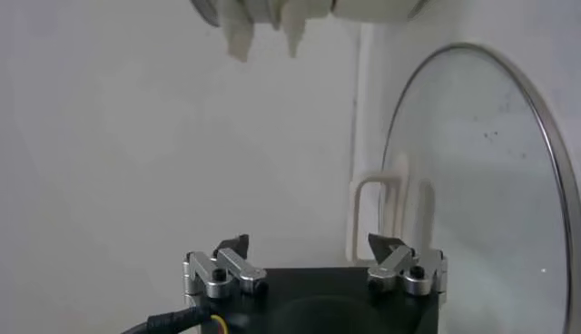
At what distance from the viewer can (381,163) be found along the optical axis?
424mm

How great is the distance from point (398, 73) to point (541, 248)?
0.262 m

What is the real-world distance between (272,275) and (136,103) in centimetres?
61.9

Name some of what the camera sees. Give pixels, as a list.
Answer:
- white handle [377,213]

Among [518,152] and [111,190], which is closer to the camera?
[518,152]

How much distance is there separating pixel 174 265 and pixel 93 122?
0.375 meters

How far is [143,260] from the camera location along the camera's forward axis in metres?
0.714

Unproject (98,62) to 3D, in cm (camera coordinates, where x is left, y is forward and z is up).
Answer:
(42.0, 63.6, 23.2)

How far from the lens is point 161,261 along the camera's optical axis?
2.336 ft

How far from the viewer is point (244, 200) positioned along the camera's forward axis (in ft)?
2.218

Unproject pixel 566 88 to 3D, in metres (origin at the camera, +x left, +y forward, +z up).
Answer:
(-0.126, 0.137, 0.038)

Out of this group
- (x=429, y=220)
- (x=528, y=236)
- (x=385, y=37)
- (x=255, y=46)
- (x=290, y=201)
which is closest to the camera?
(x=528, y=236)

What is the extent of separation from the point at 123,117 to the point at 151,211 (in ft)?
0.719

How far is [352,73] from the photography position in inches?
24.52

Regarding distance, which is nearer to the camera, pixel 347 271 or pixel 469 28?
pixel 347 271

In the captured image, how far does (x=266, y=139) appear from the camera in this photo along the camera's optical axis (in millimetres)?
652

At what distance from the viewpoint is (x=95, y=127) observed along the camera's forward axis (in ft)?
2.166

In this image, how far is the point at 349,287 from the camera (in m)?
0.155
